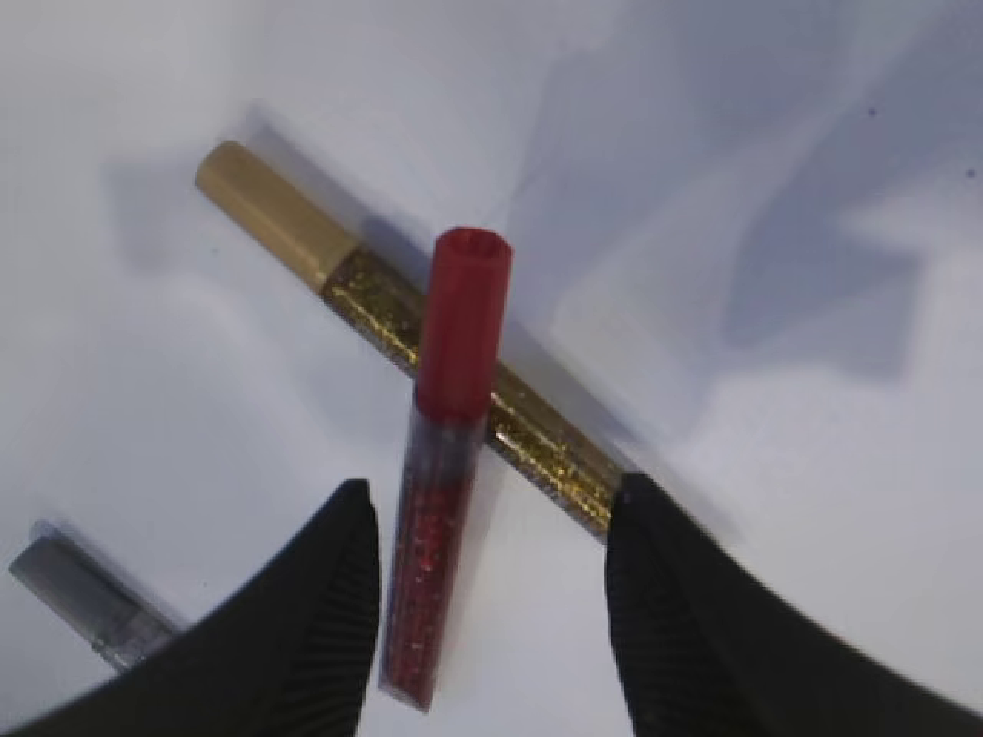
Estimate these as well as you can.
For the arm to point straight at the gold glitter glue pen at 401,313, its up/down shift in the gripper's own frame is 1.8 cm up.
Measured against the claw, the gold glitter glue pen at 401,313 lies left.
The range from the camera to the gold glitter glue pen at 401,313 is 14.5 cm.
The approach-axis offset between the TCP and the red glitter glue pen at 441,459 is 1.9 cm.
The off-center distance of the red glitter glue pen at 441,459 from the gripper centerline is 0.8 cm left.
